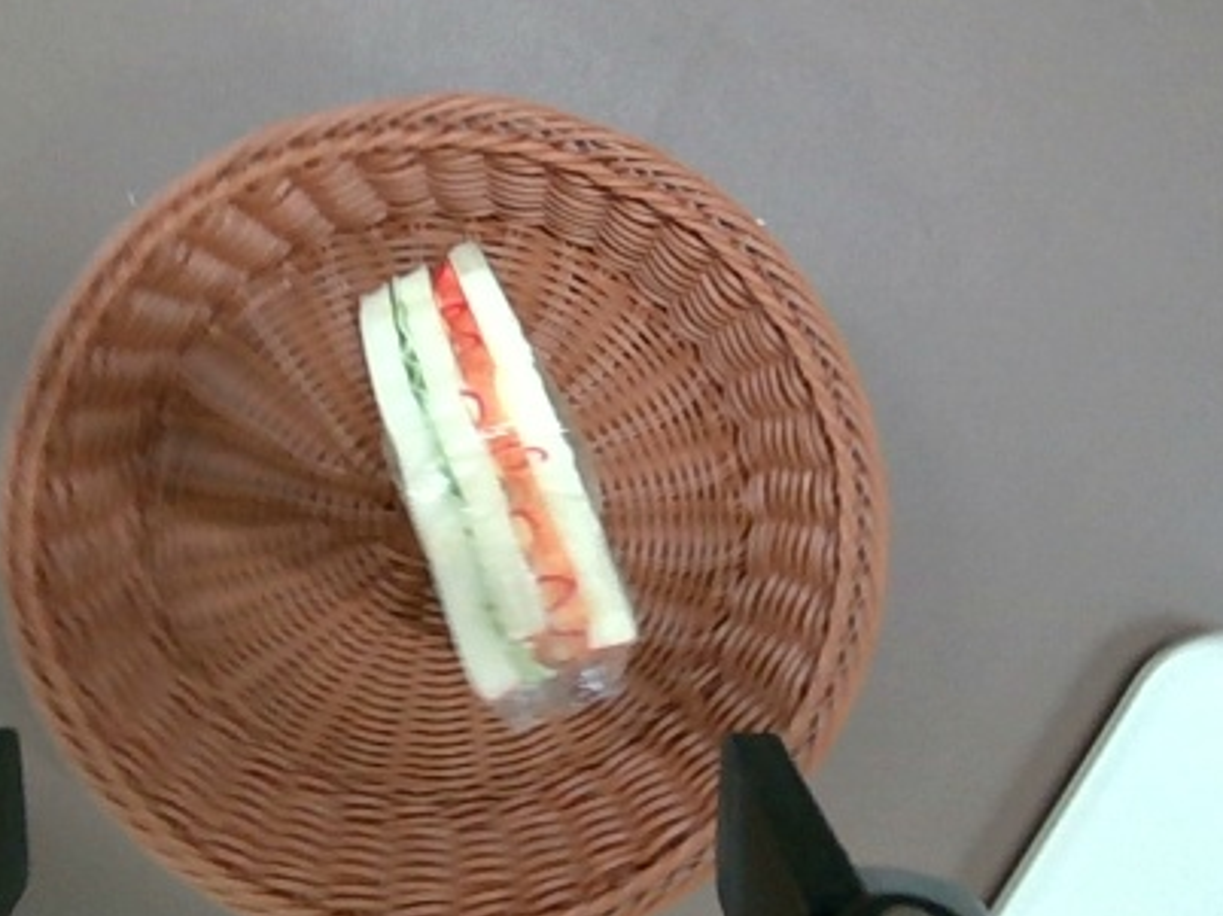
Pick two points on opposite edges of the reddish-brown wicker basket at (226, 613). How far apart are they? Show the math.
Actual span ≈ 29.1 cm
Opposite edges: (141, 839), (738, 209)
Span in pixels = √((738 − 141)² + (839 − 209)²) = 868 px
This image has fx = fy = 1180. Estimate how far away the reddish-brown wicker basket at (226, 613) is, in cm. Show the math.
Depth = focal length × actual span / span in pixels = 1180 × 29.1 / 868 = 39.6 cm
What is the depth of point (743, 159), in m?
0.430
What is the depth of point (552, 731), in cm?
43.8
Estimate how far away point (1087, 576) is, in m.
0.447
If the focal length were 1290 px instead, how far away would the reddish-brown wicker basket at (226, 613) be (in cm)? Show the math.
Depth = focal length × actual span / span in pixels = 1290 × 29.1 / 868 = 43.2 cm
